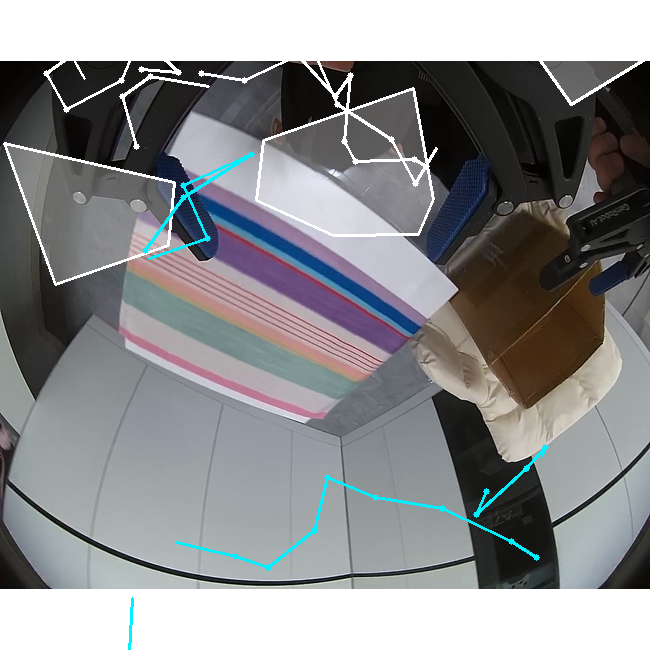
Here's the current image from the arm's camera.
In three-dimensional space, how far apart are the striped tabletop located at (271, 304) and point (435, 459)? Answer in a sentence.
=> Measured point to point, the striped tabletop located at (271, 304) and point (435, 459) are 118.6 cm apart.
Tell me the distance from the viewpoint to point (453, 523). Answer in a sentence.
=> Point (453, 523) is at a depth of 80.4 cm.
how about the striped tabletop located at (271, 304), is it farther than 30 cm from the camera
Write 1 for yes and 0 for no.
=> 1
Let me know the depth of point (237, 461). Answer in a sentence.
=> In camera coordinates, point (237, 461) has a depth of 110.6 cm.
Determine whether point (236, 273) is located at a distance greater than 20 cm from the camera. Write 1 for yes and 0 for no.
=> 1
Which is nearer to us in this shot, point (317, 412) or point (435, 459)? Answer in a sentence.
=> In the comparison between point (317, 412) and point (435, 459), the closer to the camera is point (317, 412).
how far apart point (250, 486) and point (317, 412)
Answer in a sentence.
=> Between point (250, 486) and point (317, 412), the distance is 76.4 cm.
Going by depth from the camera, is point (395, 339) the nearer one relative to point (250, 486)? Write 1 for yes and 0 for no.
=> 1
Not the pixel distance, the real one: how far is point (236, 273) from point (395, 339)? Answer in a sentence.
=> The straight-line distance between point (236, 273) and point (395, 339) is 33.3 cm.
